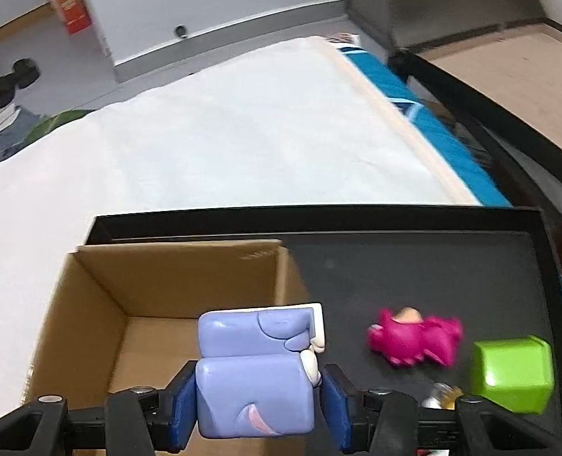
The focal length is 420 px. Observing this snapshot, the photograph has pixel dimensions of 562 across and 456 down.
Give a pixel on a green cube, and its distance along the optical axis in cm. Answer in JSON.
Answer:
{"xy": [513, 373], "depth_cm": 23.4}

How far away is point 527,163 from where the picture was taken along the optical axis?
42.8cm

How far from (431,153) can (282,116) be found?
171 mm

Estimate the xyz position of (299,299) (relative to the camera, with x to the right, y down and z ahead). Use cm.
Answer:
(1.2, 4.5, 26.6)

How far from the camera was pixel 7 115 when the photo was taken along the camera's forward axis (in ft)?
4.553

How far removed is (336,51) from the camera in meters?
0.538

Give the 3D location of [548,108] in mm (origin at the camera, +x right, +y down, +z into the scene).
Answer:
(368, -174, 486)

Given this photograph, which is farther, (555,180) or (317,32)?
(317,32)

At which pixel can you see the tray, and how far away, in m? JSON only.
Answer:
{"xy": [450, 259], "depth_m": 0.340}

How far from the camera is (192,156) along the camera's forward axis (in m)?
0.455

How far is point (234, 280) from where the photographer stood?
11.04 inches

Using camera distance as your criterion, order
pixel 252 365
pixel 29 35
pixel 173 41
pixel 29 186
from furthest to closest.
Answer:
pixel 29 35
pixel 173 41
pixel 29 186
pixel 252 365

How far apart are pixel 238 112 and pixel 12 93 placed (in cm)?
156.0

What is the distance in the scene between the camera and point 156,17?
131.8cm

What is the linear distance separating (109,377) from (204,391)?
0.220m

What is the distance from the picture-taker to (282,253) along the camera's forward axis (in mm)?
247

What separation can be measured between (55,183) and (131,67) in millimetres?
1113

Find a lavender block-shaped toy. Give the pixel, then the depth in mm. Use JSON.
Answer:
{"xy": [254, 378], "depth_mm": 117}

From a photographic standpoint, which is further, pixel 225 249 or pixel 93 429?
pixel 225 249

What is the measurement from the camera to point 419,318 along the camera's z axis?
11.30 inches
